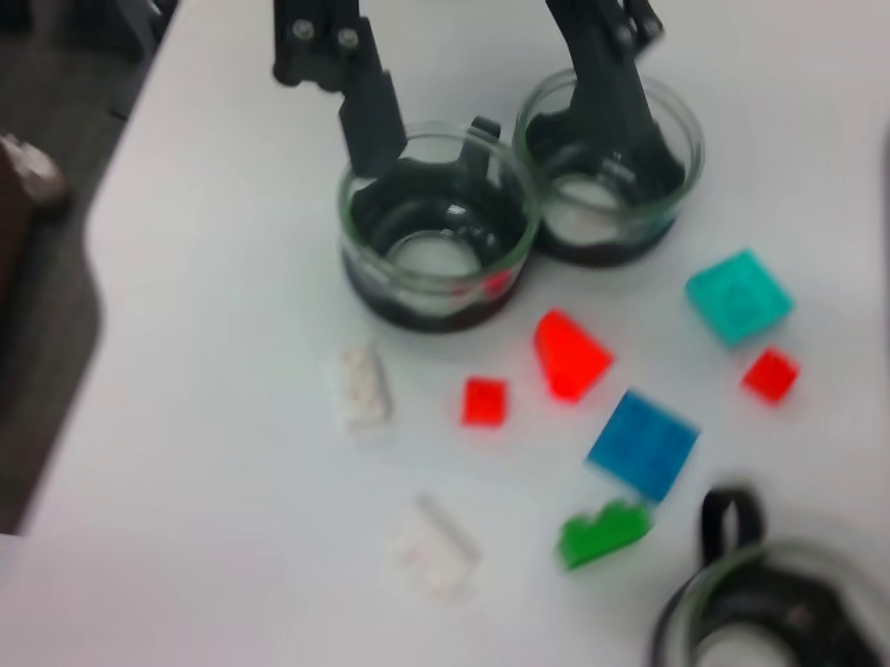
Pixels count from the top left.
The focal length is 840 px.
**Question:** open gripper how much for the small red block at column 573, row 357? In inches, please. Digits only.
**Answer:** 1.2

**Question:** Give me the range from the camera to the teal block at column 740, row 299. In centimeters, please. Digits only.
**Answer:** 35.5

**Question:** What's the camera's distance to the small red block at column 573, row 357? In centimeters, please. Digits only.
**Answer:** 33.1

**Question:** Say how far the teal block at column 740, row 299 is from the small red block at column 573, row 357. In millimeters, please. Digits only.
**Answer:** 81

